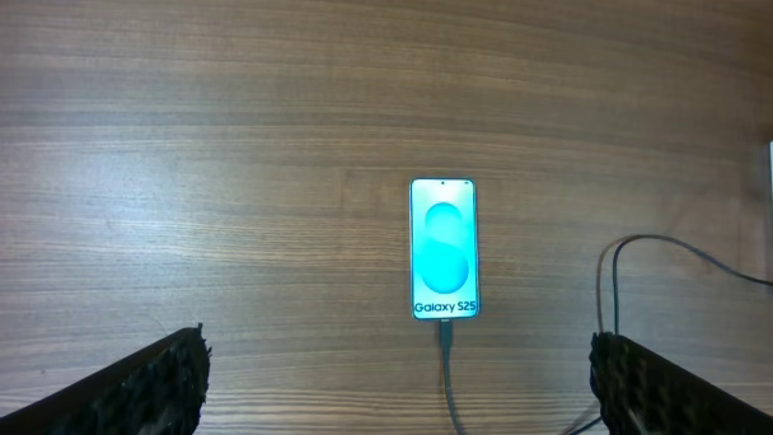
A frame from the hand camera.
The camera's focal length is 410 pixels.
How far off are the gripper fingertips from the phone located at (441, 197)? (Unit: cm) 34.6
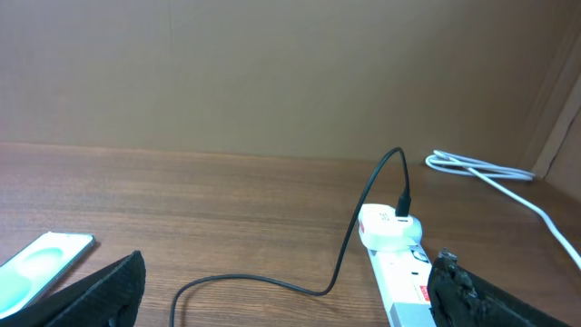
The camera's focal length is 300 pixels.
How far off are the gripper fingertips from the phone located at (39, 264)? (Unit: cm) 36.1
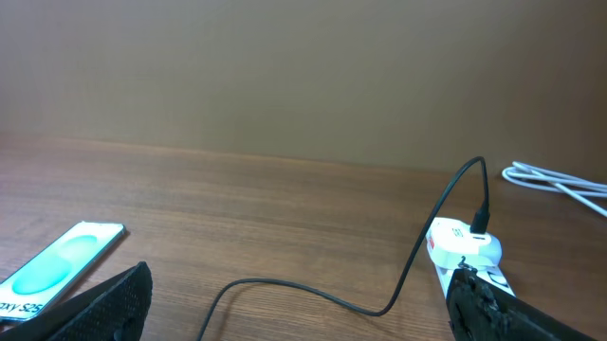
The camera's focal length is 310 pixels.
How far off are the gripper fingertips from the phone located at (34, 287)? (Unit: cm) 35.1
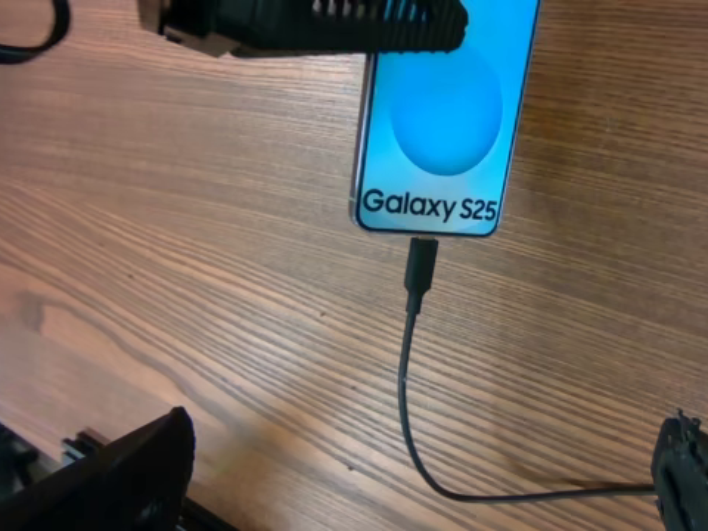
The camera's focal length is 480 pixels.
How far off are the gripper fingertips from the phone located at (440, 108)? (Unit: cm) 13.0
